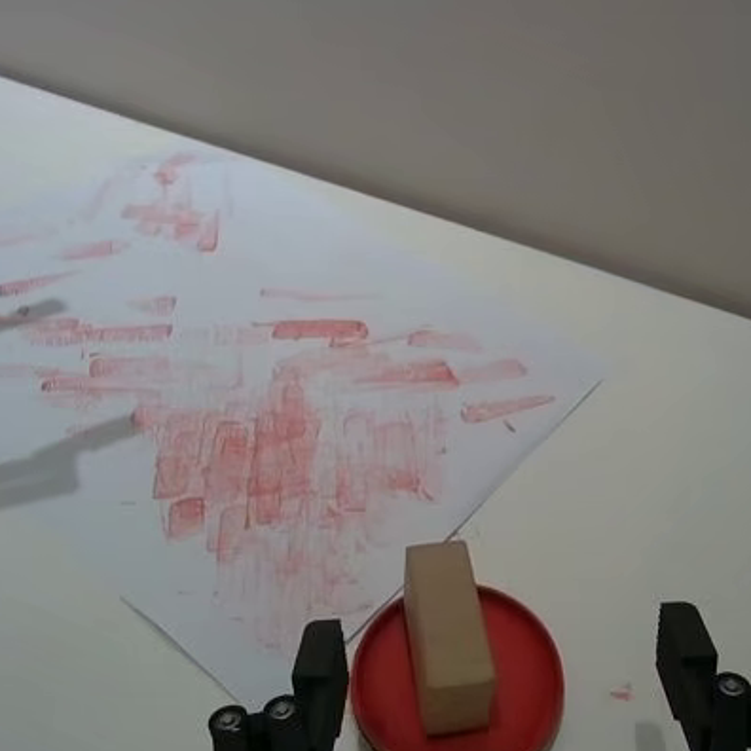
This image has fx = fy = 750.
<question>Can I get the width of the stamp? Roughly is fine.</question>
<answer>2 cm</answer>
<question>Guess the length of the stamp. Roughly is fine.</question>
<answer>5 cm</answer>
<question>How far off is the red dish from whoever took this picture? Roughly is fine.</question>
<answer>23 cm</answer>
<question>Need depth of the stamp from the camera. Roughly is fine.</question>
<answer>20 cm</answer>
